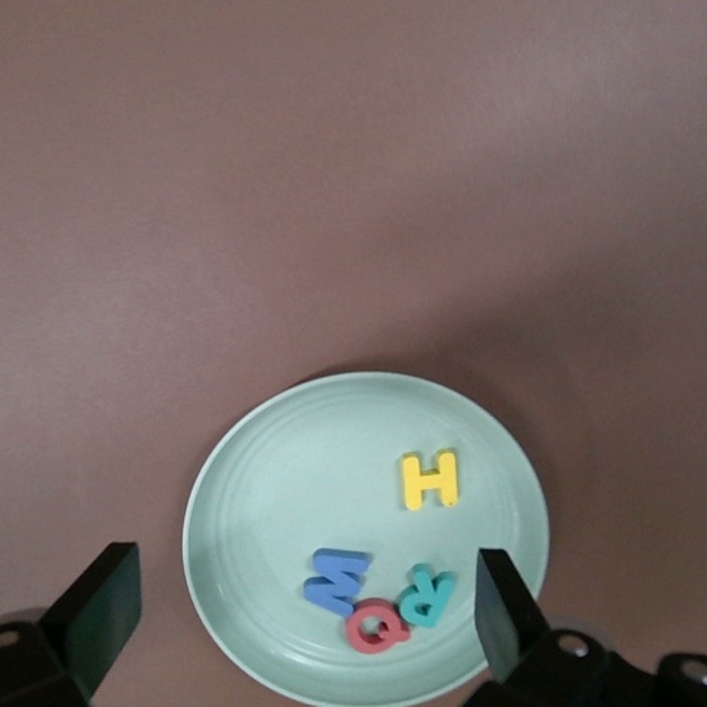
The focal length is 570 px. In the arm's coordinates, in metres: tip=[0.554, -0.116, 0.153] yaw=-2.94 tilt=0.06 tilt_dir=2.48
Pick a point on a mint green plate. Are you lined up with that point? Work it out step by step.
Mint green plate: pixel (301, 479)
Spot straight below the gripper: (317, 433)
Error right in the picture ≈ -0.011 m
Error up in the picture ≈ -0.026 m
Picture right, in the arm's axes = (cos(yaw), sin(yaw)) = (cos(-2.94), sin(-2.94)) = (-0.980, -0.200)
Picture up, in the arm's axes = (-sin(yaw), cos(yaw)) = (0.200, -0.980)
Move = error right * picture right + error up * picture up = -0.011 * (-0.980, -0.200) + (-0.026) * (0.200, -0.980) = (0.006, 0.028) m
Goal = tip + move = (0.554, -0.116) + (0.006, 0.028) = (0.560, -0.088) m
Length of the move = sqrt(0.006^2 + 0.028^2) = 0.029 m
Lined up (within 0.02 m)? 0.029 >= 0.02, so no
